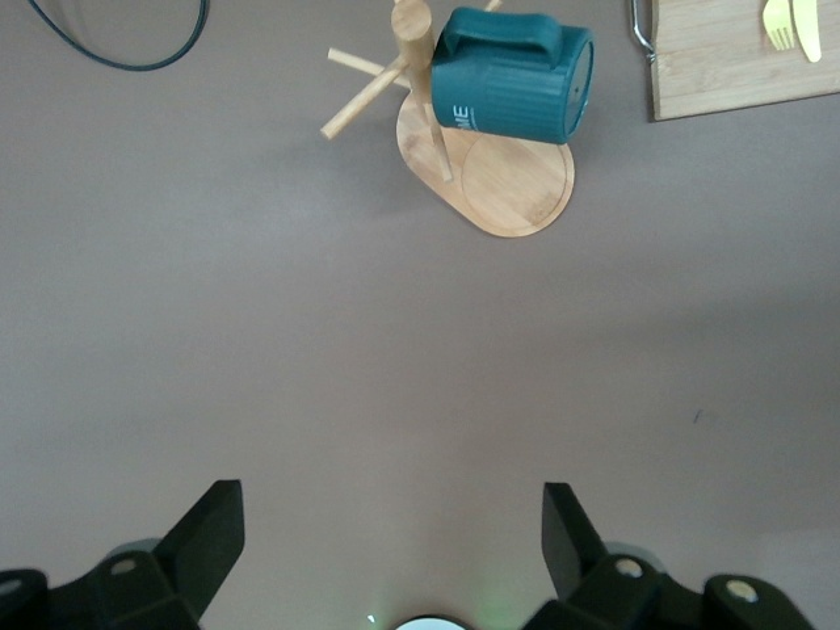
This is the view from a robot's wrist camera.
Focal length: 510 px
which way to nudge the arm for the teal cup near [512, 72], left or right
Confirmed: right.
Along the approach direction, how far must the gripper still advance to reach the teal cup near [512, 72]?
18.6 centimeters along the approach axis.
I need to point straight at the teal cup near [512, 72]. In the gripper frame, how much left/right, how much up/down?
Move the gripper 6.8 centimeters to the right and 20.9 centimeters up.
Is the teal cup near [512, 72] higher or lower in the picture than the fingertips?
The teal cup near [512, 72] is higher in the picture.
